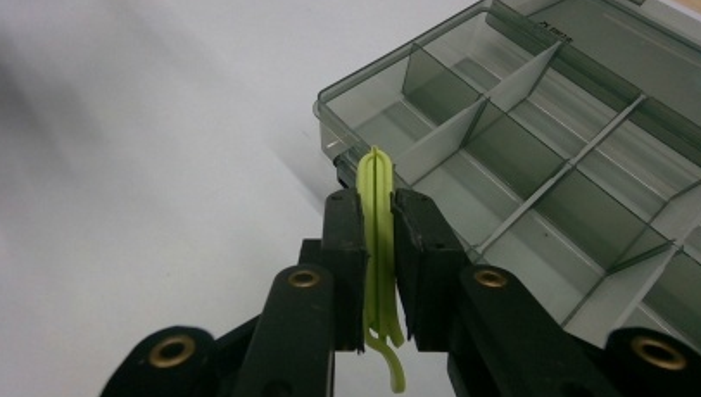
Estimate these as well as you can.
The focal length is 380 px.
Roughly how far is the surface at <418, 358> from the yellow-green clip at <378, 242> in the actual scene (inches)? Looks like 3.6 inches.
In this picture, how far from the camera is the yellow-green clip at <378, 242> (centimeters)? I'd say 9.2 centimeters.
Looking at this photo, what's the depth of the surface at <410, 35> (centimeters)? 25.9 centimeters.
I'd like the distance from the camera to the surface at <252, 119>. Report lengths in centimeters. About 21.6 centimeters.
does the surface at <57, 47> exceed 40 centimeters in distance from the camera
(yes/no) No.
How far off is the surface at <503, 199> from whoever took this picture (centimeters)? Maybe 19.8 centimeters.
